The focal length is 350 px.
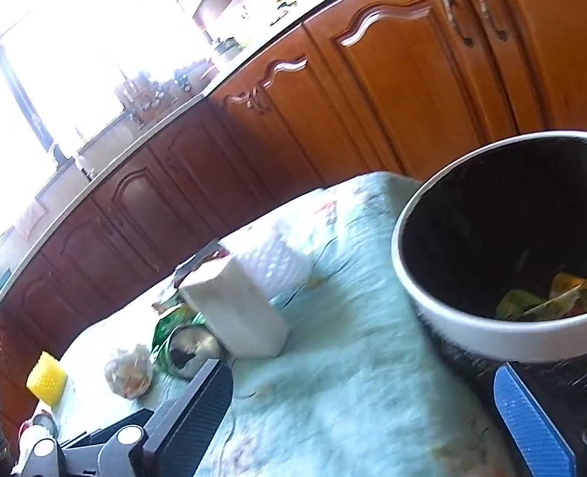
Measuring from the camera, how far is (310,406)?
0.191m

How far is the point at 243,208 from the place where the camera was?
1.693 metres

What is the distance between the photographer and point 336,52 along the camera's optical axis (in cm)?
78.0

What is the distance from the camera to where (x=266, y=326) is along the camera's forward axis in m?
0.244

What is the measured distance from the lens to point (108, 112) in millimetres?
1791

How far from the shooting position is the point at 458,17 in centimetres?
48.6

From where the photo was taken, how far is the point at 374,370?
18.3 cm

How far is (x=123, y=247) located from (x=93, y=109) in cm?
98.0

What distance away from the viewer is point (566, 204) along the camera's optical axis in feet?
0.744

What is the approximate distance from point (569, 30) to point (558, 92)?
0.127 metres

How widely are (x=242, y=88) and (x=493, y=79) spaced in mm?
945

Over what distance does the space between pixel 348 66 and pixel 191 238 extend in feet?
3.612

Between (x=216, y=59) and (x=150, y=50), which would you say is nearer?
(x=216, y=59)

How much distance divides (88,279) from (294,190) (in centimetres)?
104.1

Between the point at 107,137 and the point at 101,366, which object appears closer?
the point at 101,366

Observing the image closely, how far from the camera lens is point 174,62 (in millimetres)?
1830

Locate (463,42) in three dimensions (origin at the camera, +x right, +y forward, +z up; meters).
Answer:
(0.296, 0.519, 0.379)

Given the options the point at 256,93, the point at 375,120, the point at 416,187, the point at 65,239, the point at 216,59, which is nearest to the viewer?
the point at 416,187

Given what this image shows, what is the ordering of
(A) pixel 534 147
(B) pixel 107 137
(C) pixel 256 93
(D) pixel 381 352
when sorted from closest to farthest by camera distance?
(D) pixel 381 352
(A) pixel 534 147
(C) pixel 256 93
(B) pixel 107 137

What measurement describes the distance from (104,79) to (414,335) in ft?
7.608

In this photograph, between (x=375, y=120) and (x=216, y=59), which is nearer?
(x=375, y=120)

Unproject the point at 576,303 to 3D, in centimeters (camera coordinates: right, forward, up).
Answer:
(19.8, 18.2, -4.4)

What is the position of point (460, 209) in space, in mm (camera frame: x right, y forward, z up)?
(138, 266, 26)
